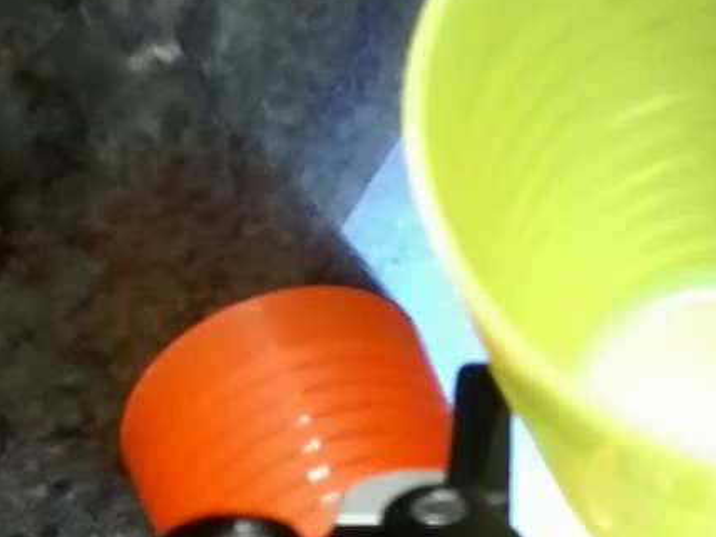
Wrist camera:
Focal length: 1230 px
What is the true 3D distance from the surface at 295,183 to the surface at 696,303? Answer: They're about 9.9 cm apart.
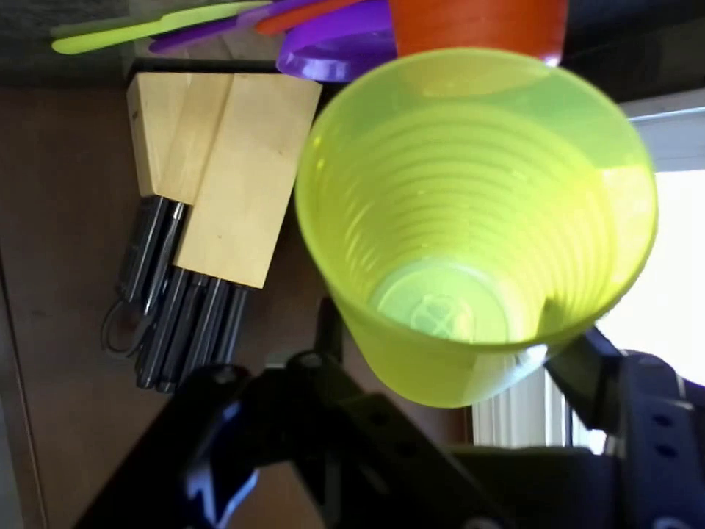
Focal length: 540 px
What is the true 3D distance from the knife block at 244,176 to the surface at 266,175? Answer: They're about 2.4 cm apart.
